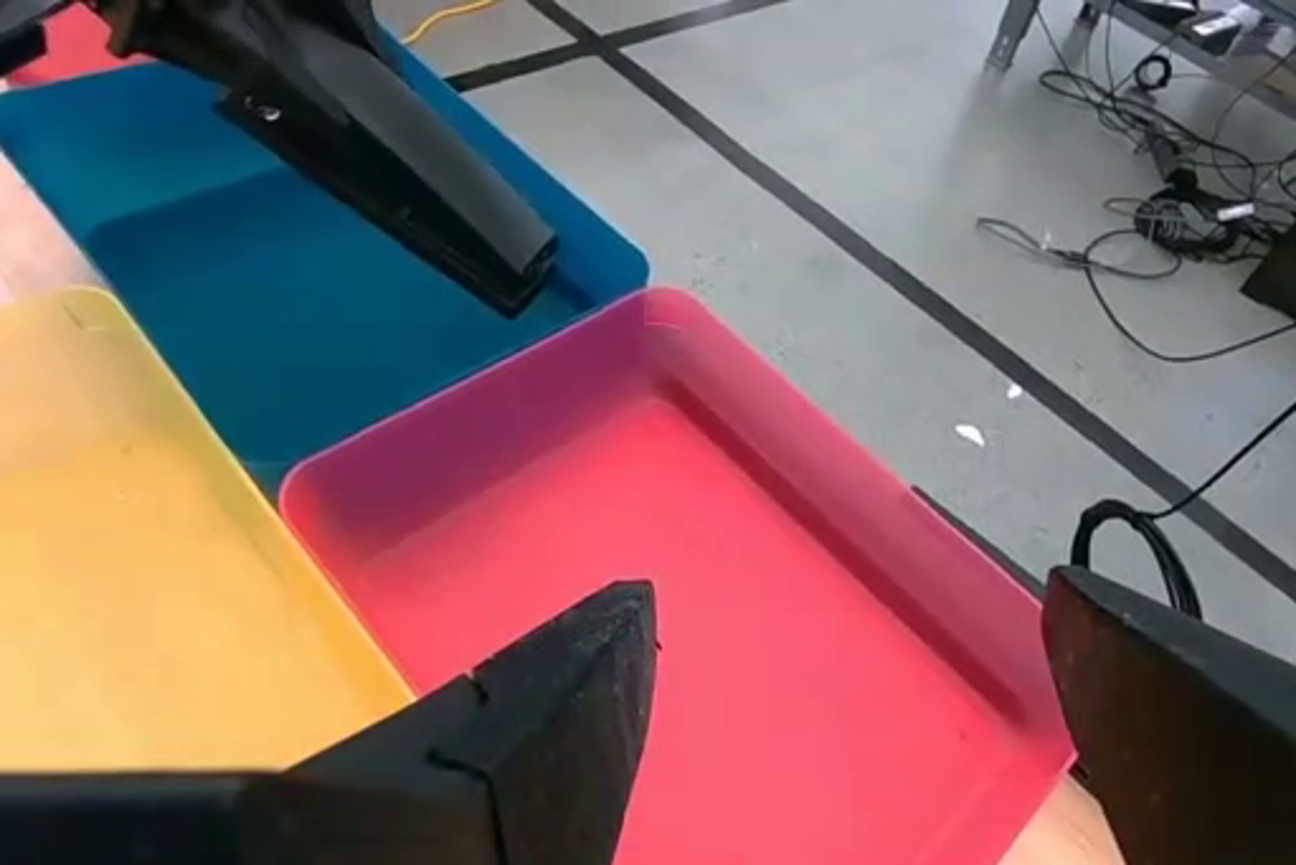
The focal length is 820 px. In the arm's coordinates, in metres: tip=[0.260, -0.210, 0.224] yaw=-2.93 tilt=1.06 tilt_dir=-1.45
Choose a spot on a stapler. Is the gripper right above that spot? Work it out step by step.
Stapler: at (412, 176)
Going straight down, the gripper lands: below the image
Offset right in the image ~ -0.141 m
Offset up in the image ~ 0.247 m
Image right, in the arm's axes = (cos(yaw), sin(yaw)) = (cos(-2.93), sin(-2.93)) = (-0.978, -0.210)
Image up, in the arm's axes = (-sin(yaw), cos(yaw)) = (0.210, -0.978)
Move = offset right * image right + offset up * image up = -0.141 * (-0.978, -0.210) + 0.247 * (0.210, -0.978) = (0.190, -0.212) m
New position = tip + move = (0.260, -0.210) + (0.190, -0.212) = (0.450, -0.422) m
Length of the move = sqrt(0.190**2 + (-0.212)**2) = 0.285 m
Lined up (within 0.02 m)? 0.285 >= 0.02, so no
